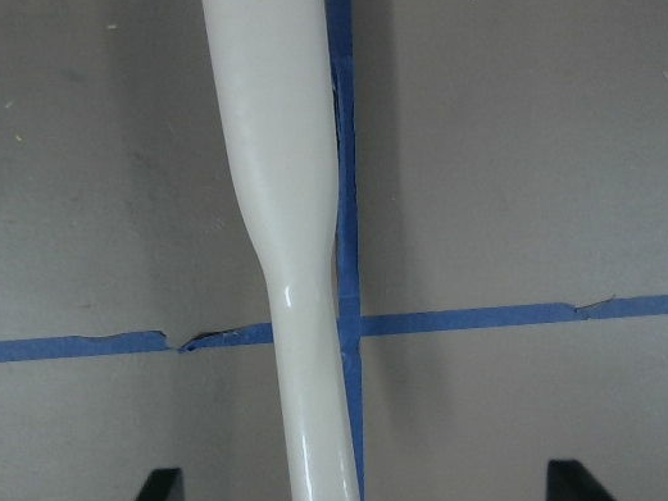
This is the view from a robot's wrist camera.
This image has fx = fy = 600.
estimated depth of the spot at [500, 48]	25.2cm
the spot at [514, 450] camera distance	29.8cm
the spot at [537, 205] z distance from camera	27.1cm
